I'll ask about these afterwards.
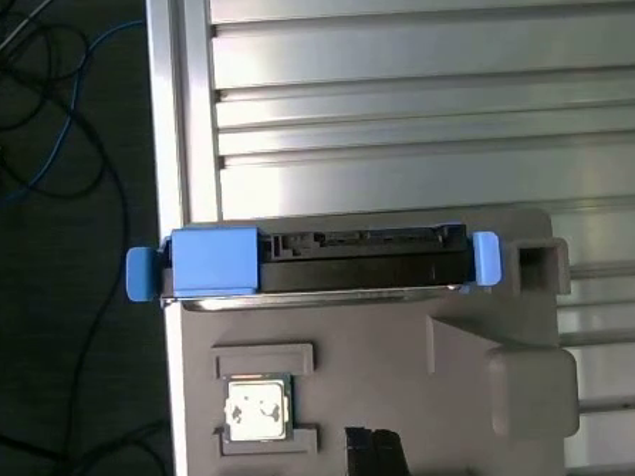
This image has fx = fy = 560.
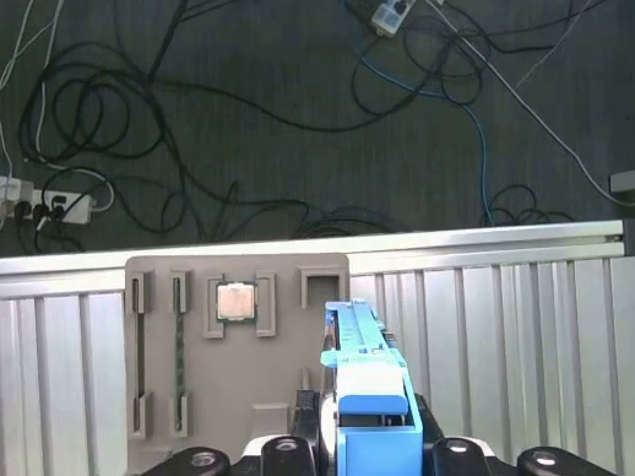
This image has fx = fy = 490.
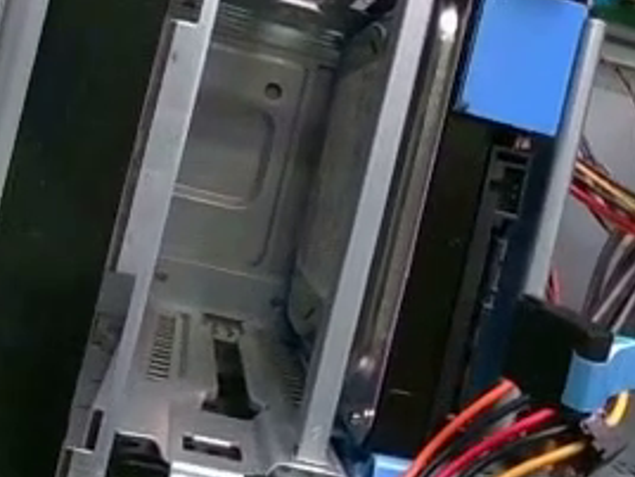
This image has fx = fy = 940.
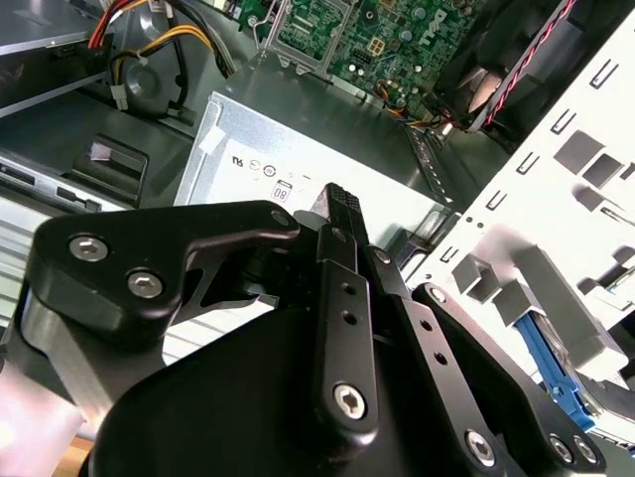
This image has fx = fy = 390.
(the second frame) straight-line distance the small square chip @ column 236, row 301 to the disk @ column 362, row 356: 0.309 m
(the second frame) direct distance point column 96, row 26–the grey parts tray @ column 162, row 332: 1.102 m
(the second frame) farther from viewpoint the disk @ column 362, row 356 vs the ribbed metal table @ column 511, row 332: The ribbed metal table
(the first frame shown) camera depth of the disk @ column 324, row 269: 0.175 m
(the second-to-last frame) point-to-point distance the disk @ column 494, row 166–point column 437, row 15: 0.032 m
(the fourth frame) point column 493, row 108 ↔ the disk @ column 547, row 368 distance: 0.280 m
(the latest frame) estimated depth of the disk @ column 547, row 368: 0.354 m
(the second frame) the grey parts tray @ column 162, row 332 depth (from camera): 0.453 m
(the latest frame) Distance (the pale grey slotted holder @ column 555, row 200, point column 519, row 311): 0.118 m
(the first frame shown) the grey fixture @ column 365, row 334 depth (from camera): 0.319 m
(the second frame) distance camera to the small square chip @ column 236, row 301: 0.443 m
